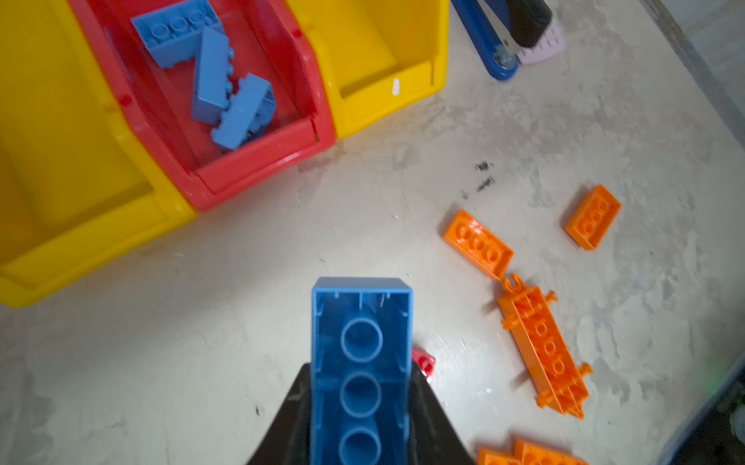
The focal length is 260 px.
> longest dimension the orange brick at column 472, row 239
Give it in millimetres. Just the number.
65
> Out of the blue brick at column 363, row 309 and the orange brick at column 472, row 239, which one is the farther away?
orange brick
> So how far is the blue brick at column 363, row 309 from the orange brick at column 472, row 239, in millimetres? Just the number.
198
